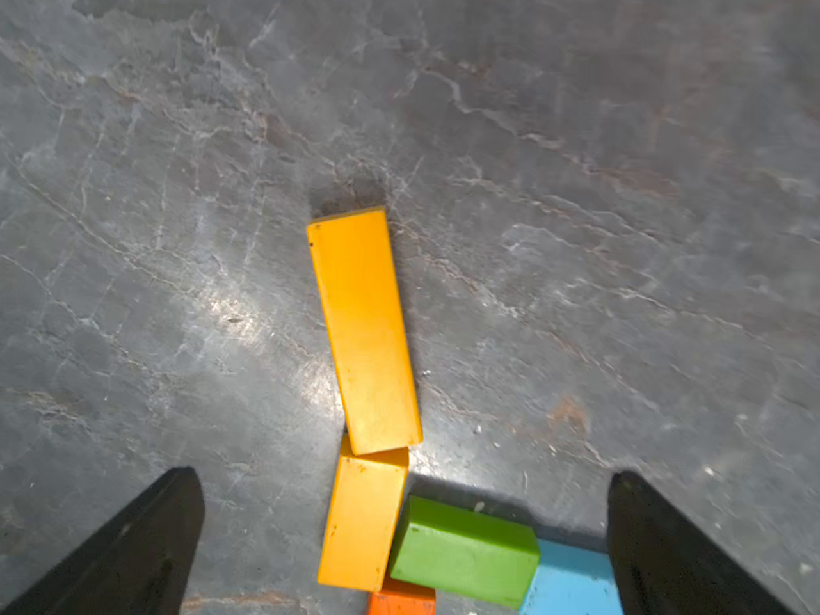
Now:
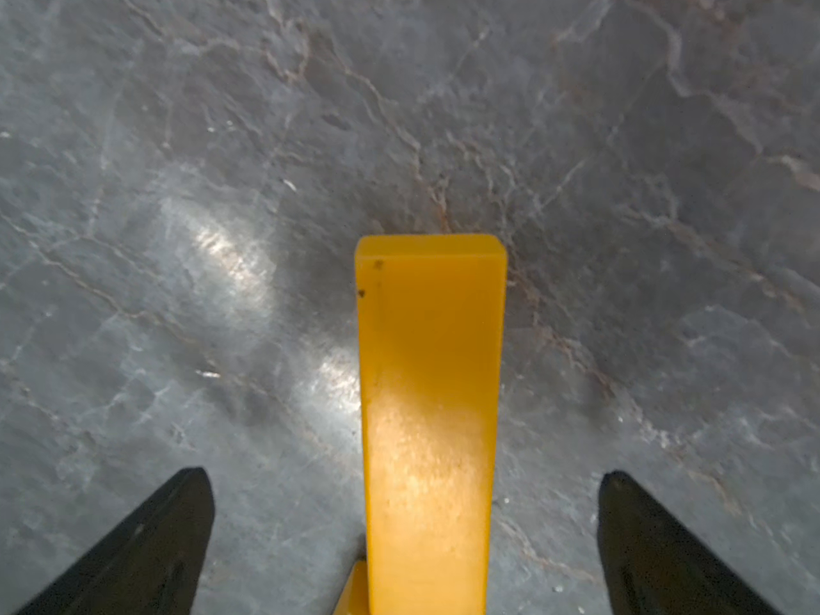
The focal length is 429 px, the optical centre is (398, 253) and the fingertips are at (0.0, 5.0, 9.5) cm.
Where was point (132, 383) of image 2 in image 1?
[189, 336]
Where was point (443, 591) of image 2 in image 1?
[393, 425]
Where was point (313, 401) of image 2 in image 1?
[300, 326]
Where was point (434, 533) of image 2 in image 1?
[380, 386]
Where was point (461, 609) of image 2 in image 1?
[406, 435]
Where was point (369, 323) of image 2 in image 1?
[319, 263]
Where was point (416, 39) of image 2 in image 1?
[322, 110]
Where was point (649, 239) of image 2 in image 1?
[470, 192]
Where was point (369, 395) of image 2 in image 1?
[328, 310]
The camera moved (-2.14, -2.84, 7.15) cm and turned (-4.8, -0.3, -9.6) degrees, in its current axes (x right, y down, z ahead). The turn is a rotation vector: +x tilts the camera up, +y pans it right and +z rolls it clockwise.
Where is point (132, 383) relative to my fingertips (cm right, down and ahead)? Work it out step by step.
Match in image 1: (189, 336)
Lens distortion: small
Corrected for the turn = (189, 336) rotated by (4.8, 0.3, 9.6) degrees = (186, 264)
Parallax in y = 264 − 383 = -119 px
Pixels from centre = 264 − 253 = 11 px
Depth = (focal length × move down − pixels from centre × move ahead) ÷ parallax = (429 × (-2.84) − 11 × 7.15) ÷ (-119) = (-1218.36 − 78.65) ÷ (-119) = -1297.01 ÷ (-119) = 10.9 cm
Right of the camera ≈ -6.8 cm
Down from the camera ≈ 3.1 cm
From the fingertips = (right, down, depth) − fingertips = (-6.8, 3.1, 10.9) − (0.0, 5.0, 9.5) = (-6.8, -1.9, 1.4) cm
Between the fingers? no
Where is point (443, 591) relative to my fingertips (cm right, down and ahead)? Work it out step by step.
Match in image 1: (393, 425)
Lens distortion: small
Corrected for the turn = (393, 425) rotated by (4.8, 0.3, 9.6) degrees = (371, 382)
Parallax in y = 382 − 591 = -209 px
Pixels from centre = 382 − 253 = 129 px
Depth = (focal length × move down − pixels from centre × move ahead) ÷ parallax = (429 × (-2.84) − 129 × 7.15) ÷ (-209) = (-1218.36 − 922.35) ÷ (-209) = -2140.71 ÷ (-209) = 10.2 cm
Right of the camera ≈ 1.1 cm
Down from the camera ≈ 7.6 cm
From the fingertips = (right, down, depth) − fingertips = (1.1, 7.6, 10.2) − (0.0, 5.0, 9.5) = (1.1, 2.6, 0.7) cm
Between the fingers? no
